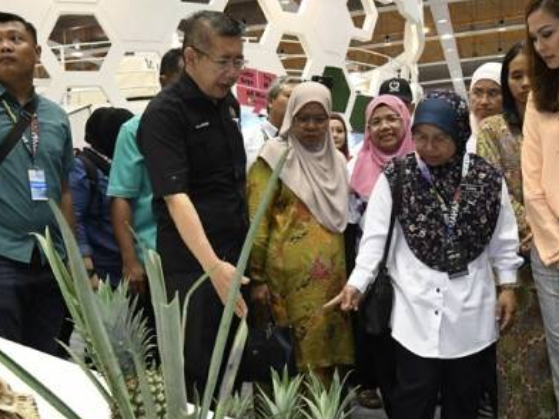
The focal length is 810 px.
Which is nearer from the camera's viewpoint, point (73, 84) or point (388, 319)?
point (388, 319)

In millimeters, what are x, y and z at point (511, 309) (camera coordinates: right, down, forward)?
(736, 321, 2595)

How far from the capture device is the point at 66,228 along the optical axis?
875 mm

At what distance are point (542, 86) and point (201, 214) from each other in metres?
1.00

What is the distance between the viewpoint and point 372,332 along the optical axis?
260 centimetres

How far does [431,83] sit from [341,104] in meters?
17.4

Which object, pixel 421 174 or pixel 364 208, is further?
pixel 364 208

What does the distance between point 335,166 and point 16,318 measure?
1221mm

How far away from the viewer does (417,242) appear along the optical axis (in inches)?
100

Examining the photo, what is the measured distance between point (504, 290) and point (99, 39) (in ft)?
52.8

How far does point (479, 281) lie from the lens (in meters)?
2.56

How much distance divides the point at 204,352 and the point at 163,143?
23.1 inches

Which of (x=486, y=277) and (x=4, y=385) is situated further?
(x=486, y=277)

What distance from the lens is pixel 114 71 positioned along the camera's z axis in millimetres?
6045

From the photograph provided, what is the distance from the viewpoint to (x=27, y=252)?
238cm

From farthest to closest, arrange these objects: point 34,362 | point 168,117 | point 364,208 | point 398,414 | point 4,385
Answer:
point 364,208 > point 398,414 > point 168,117 > point 34,362 > point 4,385

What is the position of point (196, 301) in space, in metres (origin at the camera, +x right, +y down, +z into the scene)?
(-0.23, 0.26, 2.25)

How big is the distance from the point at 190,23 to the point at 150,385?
1.41 meters

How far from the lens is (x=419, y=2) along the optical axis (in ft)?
33.0

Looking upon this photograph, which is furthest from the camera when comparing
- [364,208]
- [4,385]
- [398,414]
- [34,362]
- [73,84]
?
[73,84]

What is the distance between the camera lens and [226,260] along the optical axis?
2.37 m

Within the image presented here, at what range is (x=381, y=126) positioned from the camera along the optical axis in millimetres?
3217

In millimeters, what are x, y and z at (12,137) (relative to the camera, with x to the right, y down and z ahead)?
(-808, -218, 2420)
